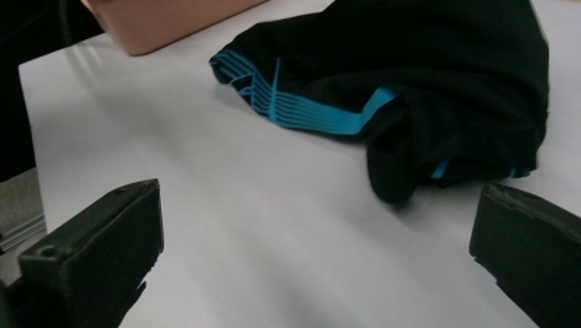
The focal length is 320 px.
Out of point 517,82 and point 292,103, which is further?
point 292,103

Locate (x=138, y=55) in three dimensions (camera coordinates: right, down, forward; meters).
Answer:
(-0.197, -0.141, 0.405)

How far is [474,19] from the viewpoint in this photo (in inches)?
6.70

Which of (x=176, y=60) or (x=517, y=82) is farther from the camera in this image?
(x=176, y=60)

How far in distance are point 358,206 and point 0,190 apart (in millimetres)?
1600

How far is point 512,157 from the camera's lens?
15.1cm

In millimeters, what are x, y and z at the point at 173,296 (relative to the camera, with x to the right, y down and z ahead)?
(-65, 74, 173)

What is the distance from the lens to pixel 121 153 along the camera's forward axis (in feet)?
0.89

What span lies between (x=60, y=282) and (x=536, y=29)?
23.8 centimetres

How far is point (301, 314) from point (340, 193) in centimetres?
7.8

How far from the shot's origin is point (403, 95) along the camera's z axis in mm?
168

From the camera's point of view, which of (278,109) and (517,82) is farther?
(278,109)

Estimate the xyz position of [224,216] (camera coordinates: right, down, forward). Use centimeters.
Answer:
(-4.3, 3.5, 20.6)

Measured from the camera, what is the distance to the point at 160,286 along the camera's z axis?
7.03 inches

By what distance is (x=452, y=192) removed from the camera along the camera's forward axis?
190mm

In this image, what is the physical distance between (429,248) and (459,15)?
4.97 inches

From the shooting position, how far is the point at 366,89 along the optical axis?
7.87 inches

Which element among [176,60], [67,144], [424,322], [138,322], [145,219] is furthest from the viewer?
[176,60]

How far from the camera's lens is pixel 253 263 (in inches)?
7.07

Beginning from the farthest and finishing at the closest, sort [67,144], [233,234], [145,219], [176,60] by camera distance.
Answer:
[176,60]
[67,144]
[233,234]
[145,219]

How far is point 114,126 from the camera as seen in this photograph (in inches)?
11.84

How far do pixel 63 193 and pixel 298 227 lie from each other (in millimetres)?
196

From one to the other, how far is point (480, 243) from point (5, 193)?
5.418 ft
